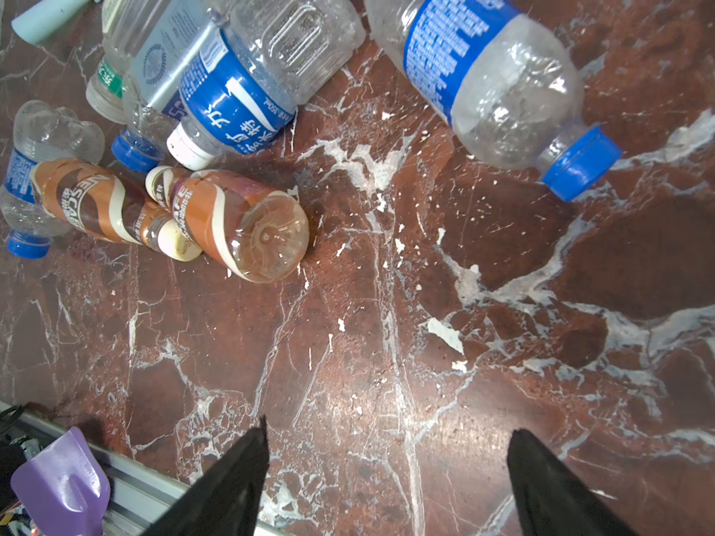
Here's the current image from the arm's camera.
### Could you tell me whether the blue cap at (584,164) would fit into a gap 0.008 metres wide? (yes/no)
No

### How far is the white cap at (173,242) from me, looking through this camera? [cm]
24.4

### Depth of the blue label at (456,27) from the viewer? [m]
0.142

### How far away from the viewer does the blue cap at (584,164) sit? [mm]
136

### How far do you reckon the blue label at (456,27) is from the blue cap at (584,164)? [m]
0.085

